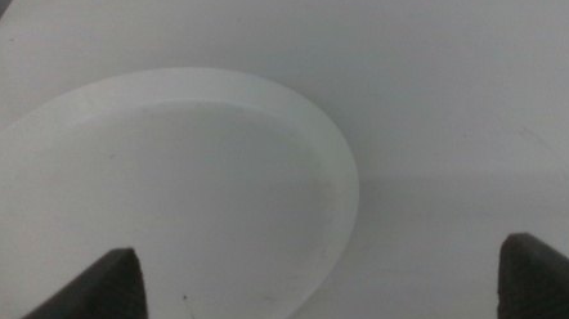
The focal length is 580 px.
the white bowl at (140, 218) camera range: 285 mm
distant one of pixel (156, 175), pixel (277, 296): pixel (156, 175)
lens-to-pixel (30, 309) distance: 250 mm
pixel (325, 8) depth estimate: 434 mm
